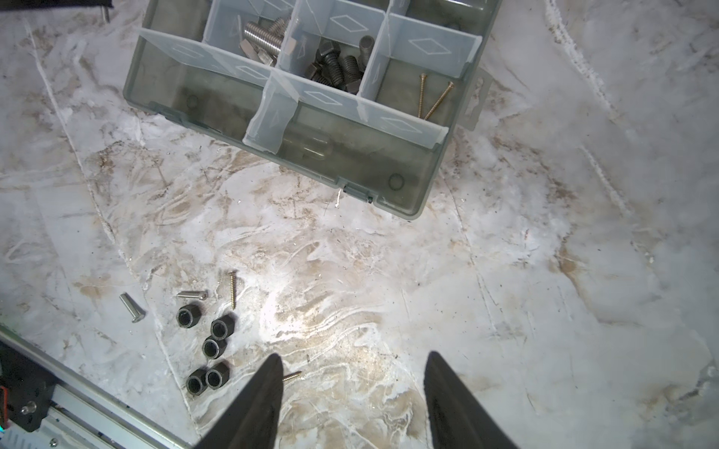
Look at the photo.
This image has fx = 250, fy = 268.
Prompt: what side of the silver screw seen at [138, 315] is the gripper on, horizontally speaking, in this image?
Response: right

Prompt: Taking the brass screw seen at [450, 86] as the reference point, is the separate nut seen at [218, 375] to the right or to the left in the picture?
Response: left

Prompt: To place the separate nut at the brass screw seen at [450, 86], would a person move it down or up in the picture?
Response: up

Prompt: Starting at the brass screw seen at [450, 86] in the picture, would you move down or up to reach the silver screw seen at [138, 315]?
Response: down

